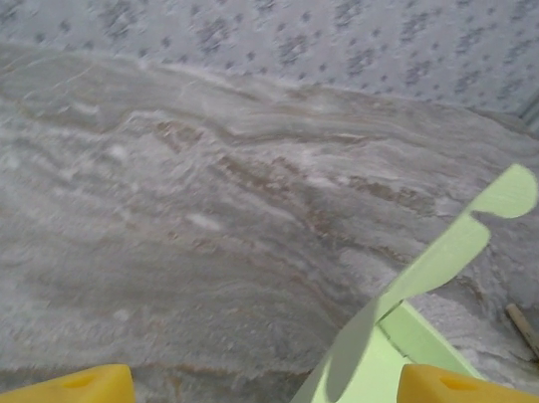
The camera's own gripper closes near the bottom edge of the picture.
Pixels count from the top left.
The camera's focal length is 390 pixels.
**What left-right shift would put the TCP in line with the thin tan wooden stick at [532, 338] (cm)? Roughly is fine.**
right: 28

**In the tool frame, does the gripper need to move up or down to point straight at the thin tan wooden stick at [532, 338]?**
down

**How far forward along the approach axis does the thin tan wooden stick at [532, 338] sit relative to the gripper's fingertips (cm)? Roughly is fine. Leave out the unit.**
25

